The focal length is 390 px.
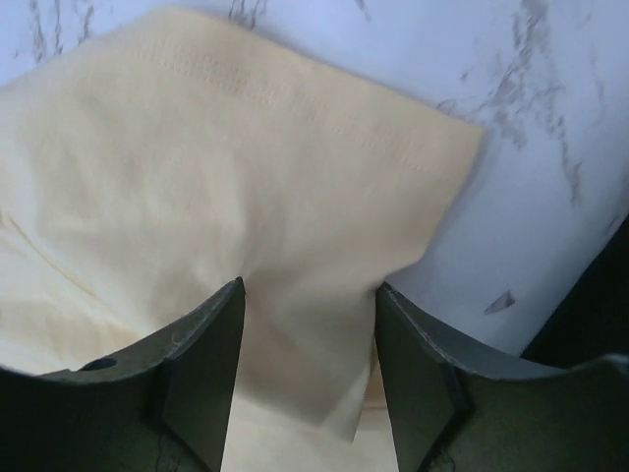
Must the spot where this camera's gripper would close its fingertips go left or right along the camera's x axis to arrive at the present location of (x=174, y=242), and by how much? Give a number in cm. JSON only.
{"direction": "left", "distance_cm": 5.5}

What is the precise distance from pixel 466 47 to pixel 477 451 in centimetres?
12.8

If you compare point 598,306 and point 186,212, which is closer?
point 598,306

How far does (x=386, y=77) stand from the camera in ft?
0.464

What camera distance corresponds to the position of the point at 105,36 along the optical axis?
146 millimetres

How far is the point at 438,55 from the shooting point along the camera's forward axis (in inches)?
5.37

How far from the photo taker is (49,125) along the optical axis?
15.0 cm

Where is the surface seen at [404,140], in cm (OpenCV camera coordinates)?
(3.3, -3.5, 14.0)

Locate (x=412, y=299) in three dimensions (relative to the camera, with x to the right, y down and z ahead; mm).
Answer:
(40, 25, 153)

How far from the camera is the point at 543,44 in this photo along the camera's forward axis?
12.9 centimetres

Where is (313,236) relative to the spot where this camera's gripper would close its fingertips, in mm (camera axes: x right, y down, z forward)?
(2, -21, -1)

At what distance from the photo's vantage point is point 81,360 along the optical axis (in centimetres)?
18.4

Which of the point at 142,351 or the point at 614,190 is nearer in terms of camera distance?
the point at 142,351

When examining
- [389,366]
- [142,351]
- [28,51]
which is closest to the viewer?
[142,351]

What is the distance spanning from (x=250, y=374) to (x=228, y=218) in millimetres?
66

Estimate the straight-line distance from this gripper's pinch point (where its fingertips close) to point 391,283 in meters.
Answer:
0.034

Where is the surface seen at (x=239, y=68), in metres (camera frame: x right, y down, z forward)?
(-0.028, -0.064, 0.144)

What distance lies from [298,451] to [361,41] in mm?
177

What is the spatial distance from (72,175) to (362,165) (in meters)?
0.117

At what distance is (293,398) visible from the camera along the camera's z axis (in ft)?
0.529

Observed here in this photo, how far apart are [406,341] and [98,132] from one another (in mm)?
139

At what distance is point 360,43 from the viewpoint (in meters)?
0.142

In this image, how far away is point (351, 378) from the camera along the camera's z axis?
6.16 inches

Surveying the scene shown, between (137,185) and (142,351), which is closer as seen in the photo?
(142,351)

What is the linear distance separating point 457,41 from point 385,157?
47 millimetres

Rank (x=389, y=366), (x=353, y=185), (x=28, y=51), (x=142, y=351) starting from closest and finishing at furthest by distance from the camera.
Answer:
1. (x=142, y=351)
2. (x=389, y=366)
3. (x=353, y=185)
4. (x=28, y=51)

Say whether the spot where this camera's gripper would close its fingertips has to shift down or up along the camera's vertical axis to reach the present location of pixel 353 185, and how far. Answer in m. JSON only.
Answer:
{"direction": "up", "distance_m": 0.040}
